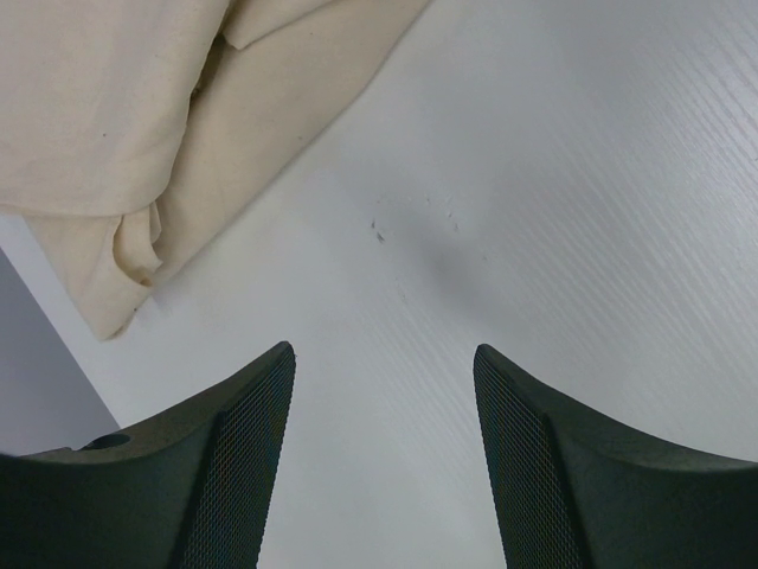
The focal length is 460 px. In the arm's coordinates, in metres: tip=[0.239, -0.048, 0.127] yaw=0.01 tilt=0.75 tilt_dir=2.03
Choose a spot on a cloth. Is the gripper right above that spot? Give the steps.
Cloth: pixel (151, 115)
Going straight down, the gripper lands at: (464, 287)
Offset right in the picture ≈ -0.129 m
Offset up in the picture ≈ 0.085 m
Picture right, in the arm's axes = (cos(yaw), sin(yaw)) = (cos(0.01), sin(0.01)) = (1.000, 0.010)
Picture up, in the arm's axes = (-sin(yaw), cos(yaw)) = (-0.010, 1.000)
Move = offset right · picture right + offset up · picture up = -0.129 · (1.000, 0.010) + 0.085 · (-0.010, 1.000) = (-0.130, 0.084) m
Target = tip + move = (0.239, -0.048) + (-0.130, 0.084) = (0.109, 0.036) m
Distance to move = √((-0.130)² + 0.084²) = 0.155 m
Lined up (within 0.02 m)? 0.155 ≥ 0.02, so no
